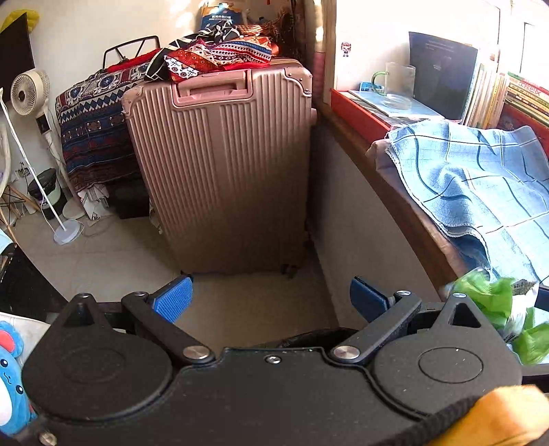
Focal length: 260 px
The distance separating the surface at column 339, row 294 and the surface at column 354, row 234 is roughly 10.3 in.
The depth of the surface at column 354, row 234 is 23.8 in.
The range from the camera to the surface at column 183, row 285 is 4.7 in.
